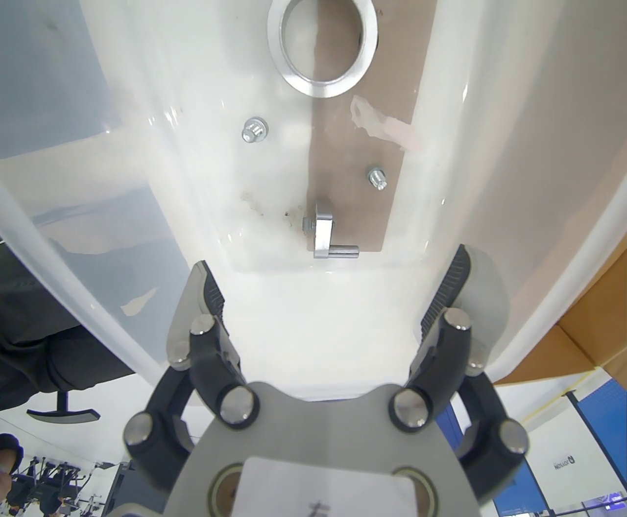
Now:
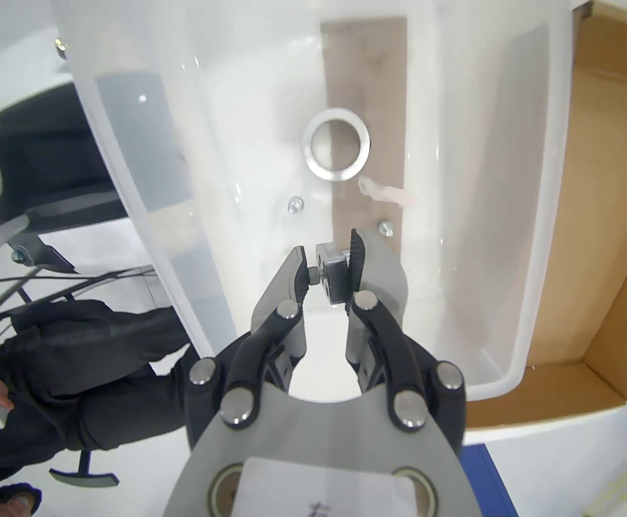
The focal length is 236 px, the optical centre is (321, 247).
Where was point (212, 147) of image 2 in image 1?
[126, 26]
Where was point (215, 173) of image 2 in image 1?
[133, 72]
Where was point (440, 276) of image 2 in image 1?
[432, 240]
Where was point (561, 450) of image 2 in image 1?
hidden
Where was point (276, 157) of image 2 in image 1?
[227, 50]
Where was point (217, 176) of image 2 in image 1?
[137, 78]
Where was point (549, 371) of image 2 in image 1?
hidden
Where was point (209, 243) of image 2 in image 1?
[138, 181]
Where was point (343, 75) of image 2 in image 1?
out of view
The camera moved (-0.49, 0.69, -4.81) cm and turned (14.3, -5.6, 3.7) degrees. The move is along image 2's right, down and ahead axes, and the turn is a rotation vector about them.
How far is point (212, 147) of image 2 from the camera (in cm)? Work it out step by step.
Same point in image 1: (126, 26)
Lens distortion: too large to triangulate
Depth by eye ≈ 18.0 cm
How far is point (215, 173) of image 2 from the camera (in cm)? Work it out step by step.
Same point in image 1: (133, 72)
Lens distortion: too large to triangulate
Depth by eye ≈ 18.8 cm
